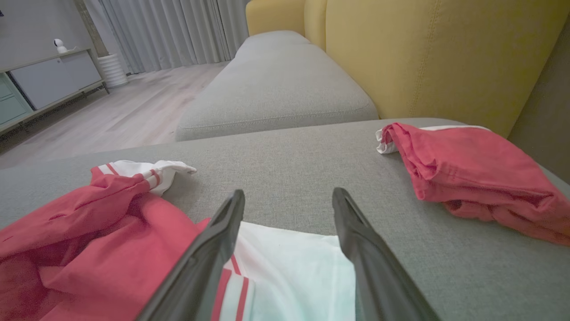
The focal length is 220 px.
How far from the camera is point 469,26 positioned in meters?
0.392

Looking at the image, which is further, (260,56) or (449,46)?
(260,56)

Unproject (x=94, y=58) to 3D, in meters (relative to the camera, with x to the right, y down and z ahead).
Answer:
(-2.076, -1.306, 2.290)

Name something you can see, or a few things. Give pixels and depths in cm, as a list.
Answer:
- yellow backrest (436, 57): 43.5 cm

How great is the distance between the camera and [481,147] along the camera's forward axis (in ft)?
0.835

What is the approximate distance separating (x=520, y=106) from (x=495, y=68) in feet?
0.468

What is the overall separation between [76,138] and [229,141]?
1810 millimetres

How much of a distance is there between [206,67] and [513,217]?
349.5cm

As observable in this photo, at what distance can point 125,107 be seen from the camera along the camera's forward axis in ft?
6.427

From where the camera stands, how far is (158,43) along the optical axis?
123.88 inches

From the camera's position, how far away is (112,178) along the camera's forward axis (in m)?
0.195

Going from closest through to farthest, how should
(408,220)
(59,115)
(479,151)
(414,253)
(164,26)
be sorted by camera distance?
(414,253) < (408,220) < (479,151) < (59,115) < (164,26)

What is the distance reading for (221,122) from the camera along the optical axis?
0.556 metres

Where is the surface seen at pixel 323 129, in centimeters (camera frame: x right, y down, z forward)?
(6.8, -8.6, 38.7)

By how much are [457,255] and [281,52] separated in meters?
1.181

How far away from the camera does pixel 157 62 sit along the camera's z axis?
129.81 inches

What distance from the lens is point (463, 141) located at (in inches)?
9.75

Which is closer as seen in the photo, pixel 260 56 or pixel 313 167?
pixel 313 167
